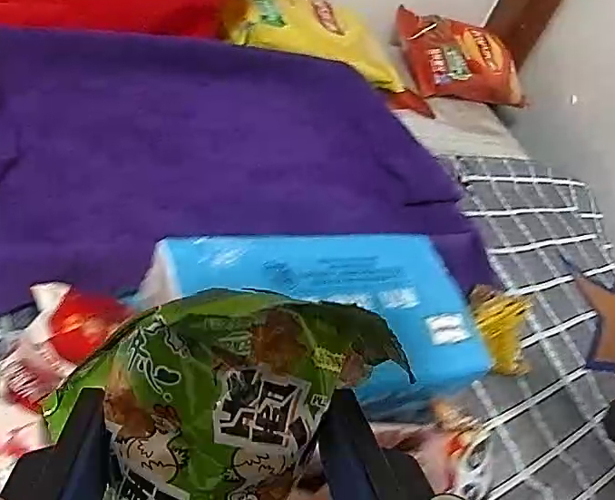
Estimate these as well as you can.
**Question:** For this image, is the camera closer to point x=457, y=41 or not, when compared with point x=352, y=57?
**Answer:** no

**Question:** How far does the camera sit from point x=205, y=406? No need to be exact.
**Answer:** around 98 mm

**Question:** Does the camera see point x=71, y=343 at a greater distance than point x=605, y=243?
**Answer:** no

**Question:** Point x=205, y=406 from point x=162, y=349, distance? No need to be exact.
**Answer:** around 13 mm

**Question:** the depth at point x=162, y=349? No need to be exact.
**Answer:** around 99 mm

